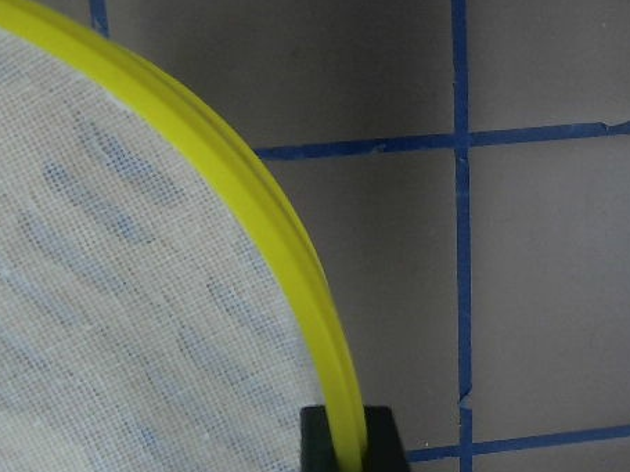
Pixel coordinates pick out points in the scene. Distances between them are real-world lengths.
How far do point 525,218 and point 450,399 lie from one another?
14.6cm

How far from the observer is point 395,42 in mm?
429

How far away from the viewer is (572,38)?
0.441m

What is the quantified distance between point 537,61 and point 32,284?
0.383 m

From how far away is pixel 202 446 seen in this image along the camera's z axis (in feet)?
0.552

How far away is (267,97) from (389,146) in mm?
90

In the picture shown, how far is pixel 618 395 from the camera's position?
503mm

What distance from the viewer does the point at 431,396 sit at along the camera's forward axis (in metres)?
0.487

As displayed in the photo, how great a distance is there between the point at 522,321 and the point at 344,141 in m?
0.189

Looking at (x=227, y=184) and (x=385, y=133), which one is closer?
(x=227, y=184)

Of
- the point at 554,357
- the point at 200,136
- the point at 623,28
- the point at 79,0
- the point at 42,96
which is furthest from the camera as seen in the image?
the point at 554,357

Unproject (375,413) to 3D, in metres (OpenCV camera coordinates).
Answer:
(0.014, 0.042, 0.153)

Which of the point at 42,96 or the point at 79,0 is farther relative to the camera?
the point at 79,0

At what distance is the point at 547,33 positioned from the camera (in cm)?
43.9

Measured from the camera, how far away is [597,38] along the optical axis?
443mm

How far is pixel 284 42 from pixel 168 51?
0.251ft

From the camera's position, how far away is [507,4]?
1.417ft

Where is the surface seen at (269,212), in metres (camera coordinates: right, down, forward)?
(-0.009, -0.005, 0.126)

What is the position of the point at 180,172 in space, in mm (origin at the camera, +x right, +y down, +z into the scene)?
(-32, -15, 152)

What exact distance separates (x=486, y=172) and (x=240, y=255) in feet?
1.095

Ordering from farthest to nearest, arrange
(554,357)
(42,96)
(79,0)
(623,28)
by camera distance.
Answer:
(554,357) → (623,28) → (79,0) → (42,96)

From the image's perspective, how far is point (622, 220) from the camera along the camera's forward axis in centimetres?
47.3

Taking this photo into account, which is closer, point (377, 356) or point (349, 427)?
point (349, 427)
